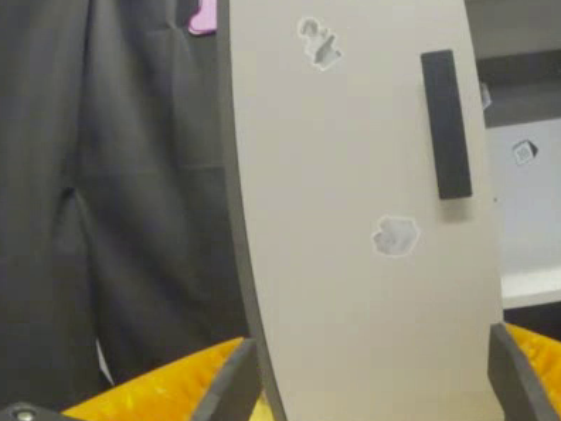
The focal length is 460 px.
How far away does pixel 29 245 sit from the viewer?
1021 mm

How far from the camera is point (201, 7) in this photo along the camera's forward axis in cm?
112.6

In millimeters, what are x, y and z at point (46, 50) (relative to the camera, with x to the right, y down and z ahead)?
(-676, -450, 1073)

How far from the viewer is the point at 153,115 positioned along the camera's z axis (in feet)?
3.868

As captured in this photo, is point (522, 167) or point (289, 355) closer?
point (289, 355)

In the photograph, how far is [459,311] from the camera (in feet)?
1.456

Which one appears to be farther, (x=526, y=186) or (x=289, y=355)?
(x=526, y=186)

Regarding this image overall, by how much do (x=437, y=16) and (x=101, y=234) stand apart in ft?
3.674

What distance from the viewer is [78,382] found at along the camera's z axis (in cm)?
108.7

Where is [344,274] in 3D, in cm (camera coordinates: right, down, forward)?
(6.7, 8.0, 48.4)

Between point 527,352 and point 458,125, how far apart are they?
300 mm

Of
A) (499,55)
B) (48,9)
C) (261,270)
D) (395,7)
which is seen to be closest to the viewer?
(395,7)

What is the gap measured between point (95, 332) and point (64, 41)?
0.928 metres

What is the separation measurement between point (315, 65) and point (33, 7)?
101.0cm

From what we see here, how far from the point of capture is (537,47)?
0.643m

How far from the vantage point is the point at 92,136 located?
3.974ft

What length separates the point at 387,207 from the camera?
45.4 centimetres

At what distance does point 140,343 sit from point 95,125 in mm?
722

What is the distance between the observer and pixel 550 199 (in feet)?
2.273

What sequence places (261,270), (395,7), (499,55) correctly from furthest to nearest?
(499,55) > (261,270) > (395,7)

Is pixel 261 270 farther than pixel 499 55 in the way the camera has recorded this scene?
No

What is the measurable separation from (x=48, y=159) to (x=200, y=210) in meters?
0.440

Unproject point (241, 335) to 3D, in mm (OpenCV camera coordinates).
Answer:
(-118, 395, 1221)
